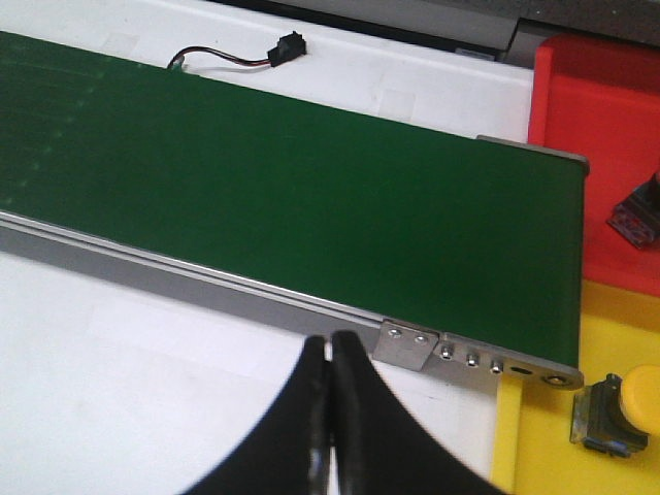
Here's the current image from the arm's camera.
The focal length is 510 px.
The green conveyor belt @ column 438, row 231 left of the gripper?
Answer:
no
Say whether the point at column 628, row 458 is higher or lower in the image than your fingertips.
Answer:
In the image, the point at column 628, row 458 appears lower than the fingertips.
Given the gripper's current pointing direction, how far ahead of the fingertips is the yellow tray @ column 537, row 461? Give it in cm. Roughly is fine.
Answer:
15cm along the approach axis.
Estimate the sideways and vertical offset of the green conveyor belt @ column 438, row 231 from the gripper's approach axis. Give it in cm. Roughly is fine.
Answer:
Shift 7cm right and 4cm down.
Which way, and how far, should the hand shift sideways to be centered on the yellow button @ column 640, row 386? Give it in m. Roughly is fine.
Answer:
It's 0.16m right.
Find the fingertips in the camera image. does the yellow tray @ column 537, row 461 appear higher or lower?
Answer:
The yellow tray @ column 537, row 461 is lower in the camera image.
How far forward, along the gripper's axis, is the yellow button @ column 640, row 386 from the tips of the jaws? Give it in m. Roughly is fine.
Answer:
0.13m ahead.
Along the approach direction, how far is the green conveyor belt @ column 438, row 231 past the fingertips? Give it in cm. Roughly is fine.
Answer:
About 21cm.
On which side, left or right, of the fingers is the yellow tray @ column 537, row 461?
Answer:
Right, I think.
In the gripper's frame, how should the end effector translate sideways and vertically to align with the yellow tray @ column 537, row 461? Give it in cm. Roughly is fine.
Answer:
The gripper should go 13cm right and 17cm down.
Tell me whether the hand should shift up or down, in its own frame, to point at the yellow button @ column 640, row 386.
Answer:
Move the gripper down.
